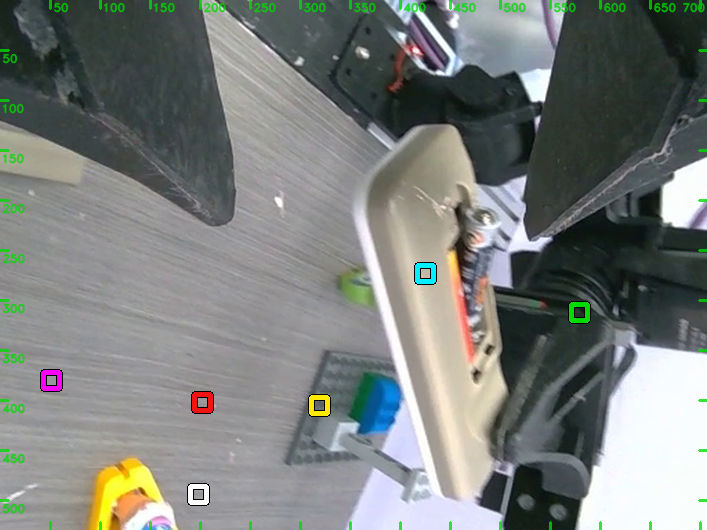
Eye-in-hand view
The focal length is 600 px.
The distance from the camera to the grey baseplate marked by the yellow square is 61.7 centimeters.
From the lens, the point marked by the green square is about 26.2 centimeters away.
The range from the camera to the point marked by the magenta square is 41.5 centimeters.
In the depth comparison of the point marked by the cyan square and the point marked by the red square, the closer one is the point marked by the cyan square.
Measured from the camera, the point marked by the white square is 54.5 centimeters away.
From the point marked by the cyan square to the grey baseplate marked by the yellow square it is 47.5 centimeters.
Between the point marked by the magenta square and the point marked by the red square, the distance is 13.4 centimeters.
